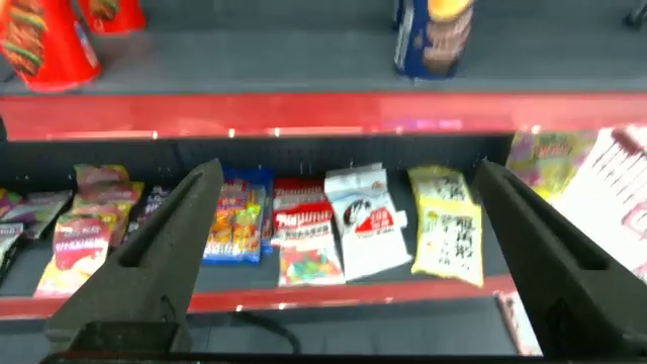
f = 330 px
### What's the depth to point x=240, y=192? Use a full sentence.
The distance between the lens and point x=240, y=192 is 28.3 inches.

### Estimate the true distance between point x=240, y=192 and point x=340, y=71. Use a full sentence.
In the real scene, point x=240, y=192 and point x=340, y=71 are separated by 17.5 inches, point to point.

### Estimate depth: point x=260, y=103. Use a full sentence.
Point x=260, y=103 is at a depth of 12.5 inches.

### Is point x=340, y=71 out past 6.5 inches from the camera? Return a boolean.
true

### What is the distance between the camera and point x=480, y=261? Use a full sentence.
Relative to the camera, point x=480, y=261 sits at a depth of 25.4 inches.

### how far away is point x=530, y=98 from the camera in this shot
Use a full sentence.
Looking through the camera, point x=530, y=98 is about 13.3 inches away.

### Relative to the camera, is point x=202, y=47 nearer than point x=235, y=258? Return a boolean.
true

